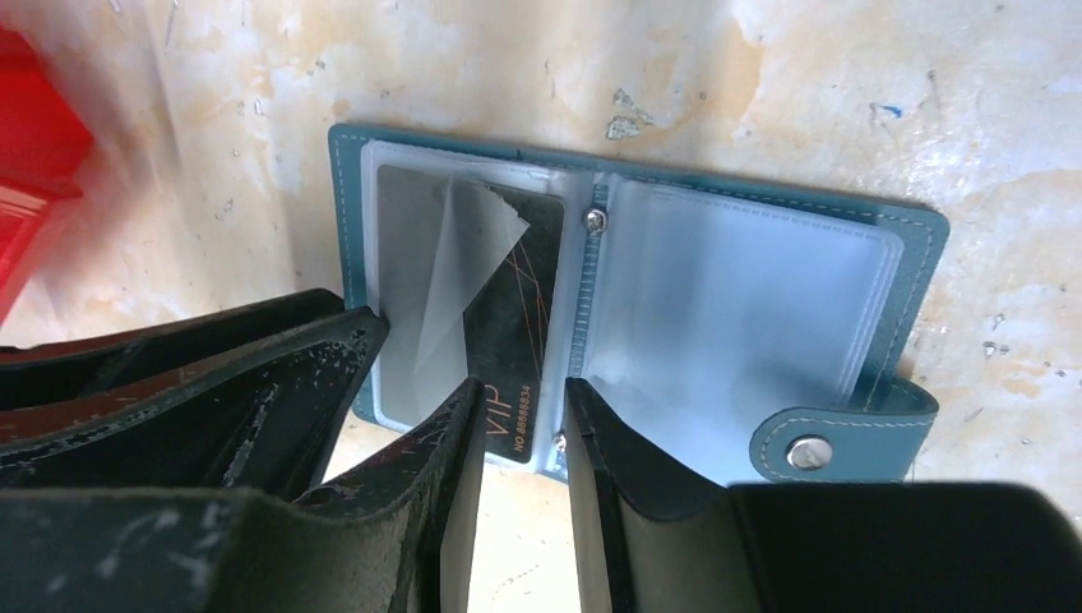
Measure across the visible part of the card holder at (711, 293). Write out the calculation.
True span ≈ 15.9 cm
Opposite edges: (345, 285), (896, 362)
Apparent span = √((896 − 345)² + (362 − 285)²) = 556 px
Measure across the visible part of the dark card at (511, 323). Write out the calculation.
True span ≈ 2.6 cm
Opposite edges: (463, 317), (548, 329)
Apparent span = √((548 − 463)² + (329 − 317)²) = 86 px
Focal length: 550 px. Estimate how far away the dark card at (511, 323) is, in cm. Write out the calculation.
Distance from the camera = focal length × true span / apparent span = 550 × 2.6 / 86 = 16.6 cm
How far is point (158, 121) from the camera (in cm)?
18.5
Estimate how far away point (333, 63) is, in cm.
15.6
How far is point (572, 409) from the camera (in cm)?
12.2
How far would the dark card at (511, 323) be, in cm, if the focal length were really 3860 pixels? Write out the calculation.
Distance from the camera = focal length × true span / apparent span = 3860 × 2.6 / 86 = 116.7 cm
